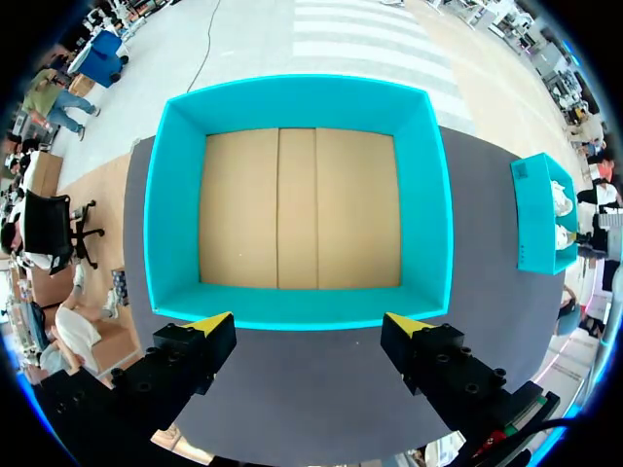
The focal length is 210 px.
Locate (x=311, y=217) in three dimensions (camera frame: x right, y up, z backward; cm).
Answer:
(0.2, 3.4, -33.2)

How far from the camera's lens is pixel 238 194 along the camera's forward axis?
33.1 centimetres

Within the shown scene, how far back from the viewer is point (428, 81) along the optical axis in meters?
0.384

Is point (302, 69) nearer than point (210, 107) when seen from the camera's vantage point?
No

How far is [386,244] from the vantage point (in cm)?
33.4

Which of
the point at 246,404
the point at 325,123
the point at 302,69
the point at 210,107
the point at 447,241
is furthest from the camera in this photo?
the point at 302,69

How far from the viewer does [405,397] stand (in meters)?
0.341

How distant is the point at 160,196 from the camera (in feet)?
0.715

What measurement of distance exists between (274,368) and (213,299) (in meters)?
0.196

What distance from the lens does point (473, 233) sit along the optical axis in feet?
1.116

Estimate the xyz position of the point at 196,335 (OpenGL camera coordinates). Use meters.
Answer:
(-0.046, -0.039, -0.068)

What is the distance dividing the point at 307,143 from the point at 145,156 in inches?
14.70

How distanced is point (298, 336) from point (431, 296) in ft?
0.762

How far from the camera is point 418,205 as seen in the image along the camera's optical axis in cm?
27.2

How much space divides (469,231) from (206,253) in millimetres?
522

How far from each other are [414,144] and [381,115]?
0.071 metres

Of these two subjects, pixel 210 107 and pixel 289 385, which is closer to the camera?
pixel 210 107

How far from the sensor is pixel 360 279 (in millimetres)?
333

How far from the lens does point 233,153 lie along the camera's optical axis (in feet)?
1.080

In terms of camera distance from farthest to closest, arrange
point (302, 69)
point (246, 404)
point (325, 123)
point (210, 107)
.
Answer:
point (302, 69)
point (246, 404)
point (325, 123)
point (210, 107)

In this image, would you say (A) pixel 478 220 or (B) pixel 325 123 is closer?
(B) pixel 325 123

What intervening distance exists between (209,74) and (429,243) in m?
0.657

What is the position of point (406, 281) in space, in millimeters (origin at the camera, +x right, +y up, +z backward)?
(162, -72, -313)
